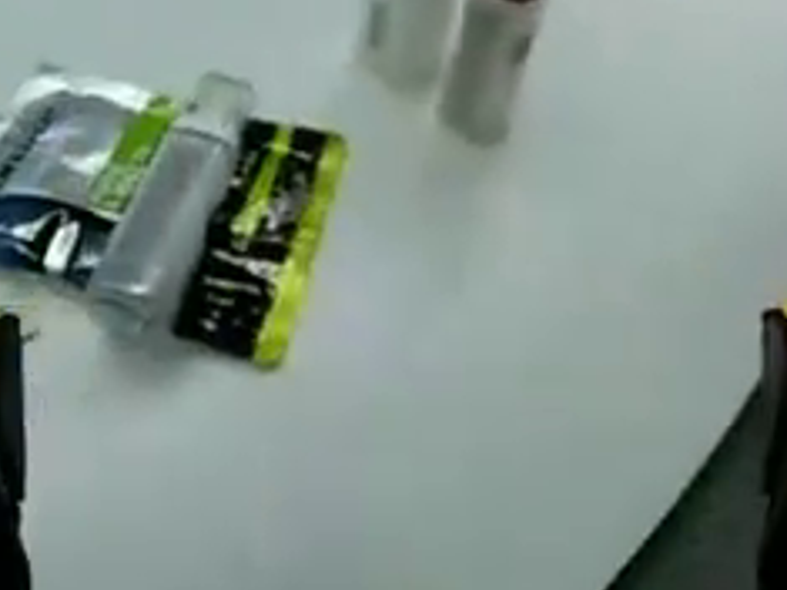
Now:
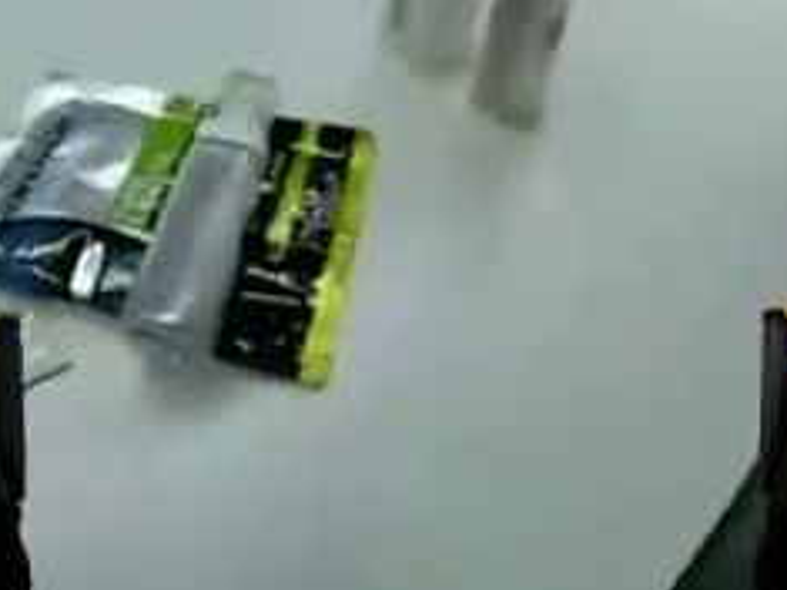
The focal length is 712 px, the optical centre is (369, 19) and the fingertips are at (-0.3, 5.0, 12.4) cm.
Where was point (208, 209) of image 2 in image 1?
[178, 197]
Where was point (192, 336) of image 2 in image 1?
[153, 310]
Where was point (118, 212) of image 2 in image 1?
[95, 196]
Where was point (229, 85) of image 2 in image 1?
[206, 85]
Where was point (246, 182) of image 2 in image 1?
[217, 175]
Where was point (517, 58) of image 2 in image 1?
[485, 74]
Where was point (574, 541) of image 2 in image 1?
[516, 537]
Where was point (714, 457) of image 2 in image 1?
[660, 468]
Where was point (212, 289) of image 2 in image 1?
[176, 271]
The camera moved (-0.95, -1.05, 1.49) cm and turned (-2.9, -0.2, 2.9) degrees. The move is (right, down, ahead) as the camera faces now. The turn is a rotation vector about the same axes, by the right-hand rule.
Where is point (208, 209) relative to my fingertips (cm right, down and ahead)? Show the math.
Match in image 1: (178, 197)
Lens distortion: small
Corrected for the turn = (178, 197) rotated by (2.9, 0.2, -2.9) degrees = (191, 168)
Shift in y = 168 - 209 = -41 px
Pixels from centre = 168 - 19 = 149 px
Depth = (focal length * move down - pixels from centre * move ahead) / shift = (712 * (-1.05) - 149 * 1.49) / (-41) = (-747.6 - 222.01) / (-41) = -969.61 / (-41) = 23.6 cm
Right of the camera ≈ -5.6 cm
Down from the camera ≈ 6.6 cm
From the fingertips = (right, down, depth) - fingertips = (-5.6, 6.6, 23.6) - (-0.3, 5.0, 12.4) = (-5.3, 1.6, 11.2) cm
Would the fingertips close on that exact spot? no
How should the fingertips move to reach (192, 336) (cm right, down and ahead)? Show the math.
Match in image 1: (153, 310)
Lens distortion: large, but it has little effect on this depth
Corrected for the turn = (153, 310) rotated by (2.9, 0.2, -2.9) degrees = (174, 279)
Shift in y = 279 - 336 = -57 px
Pixels from centre = 279 - 19 = 260 px
Depth = (focal length * move down - pixels from centre * move ahead) / shift = (712 * (-1.05) - 260 * 1.49) / (-57) = (-747.6 - 387.4) / (-57) = -1135 / (-57) = 19.9 cm
Right of the camera ≈ -5.5 cm
Down from the camera ≈ 9.8 cm
From the fingertips = (right, down, depth) - fingertips = (-5.5, 9.8, 19.9) - (-0.3, 5.0, 12.4) = (-5.2, 4.8, 7.5) cm
Would the fingertips close on that exact spot? no
